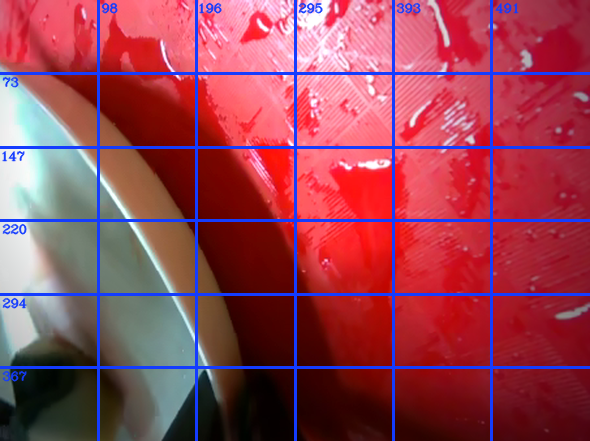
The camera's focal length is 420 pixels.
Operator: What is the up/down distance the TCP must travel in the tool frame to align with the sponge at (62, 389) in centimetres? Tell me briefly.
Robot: Shift 3.2 cm down to line up.
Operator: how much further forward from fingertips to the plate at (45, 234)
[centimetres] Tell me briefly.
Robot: 5.9 cm from the fingertips.
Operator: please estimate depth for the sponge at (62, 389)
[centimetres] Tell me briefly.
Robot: Close to 13.6 cm.
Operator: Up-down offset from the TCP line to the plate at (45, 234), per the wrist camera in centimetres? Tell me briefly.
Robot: Shift 1.0 cm up to line up.
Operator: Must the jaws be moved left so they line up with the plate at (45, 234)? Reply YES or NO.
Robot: YES
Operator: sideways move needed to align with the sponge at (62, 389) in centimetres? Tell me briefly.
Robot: Roughly 5.5 cm to the left.
